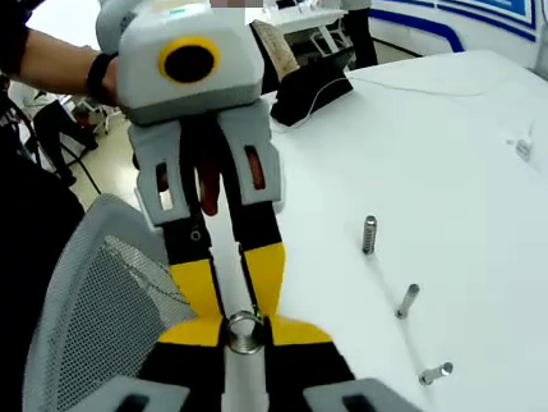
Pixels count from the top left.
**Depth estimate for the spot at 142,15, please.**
It's about 8.4 cm away.

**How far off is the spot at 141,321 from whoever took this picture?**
I'd say 26.7 cm.

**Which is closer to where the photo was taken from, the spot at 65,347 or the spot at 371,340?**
I'd say the spot at 65,347.

